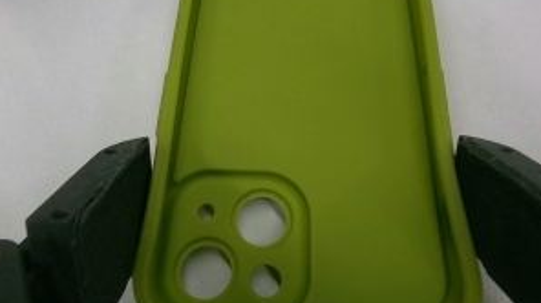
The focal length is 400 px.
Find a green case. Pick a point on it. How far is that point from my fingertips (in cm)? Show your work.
Where the fingertips would meet: at (298, 165), depth ≈ 11.2 cm
Green case: at (304, 119), depth ≈ 10.0 cm
Forward = object depth - fingertip depth = 10.0 - 11.2 = -1.2 cm
Right of the fingertips ≈ 0.0 cm
Down from the fingertips ≈ -1.2 cm
Straight-line distance = √(forward² + right² + down²) = √((-1.2)² + 0.0² + (-1.2)²) = 1.7 cm
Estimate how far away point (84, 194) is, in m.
0.07
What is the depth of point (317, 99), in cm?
10.3
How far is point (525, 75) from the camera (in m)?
0.12
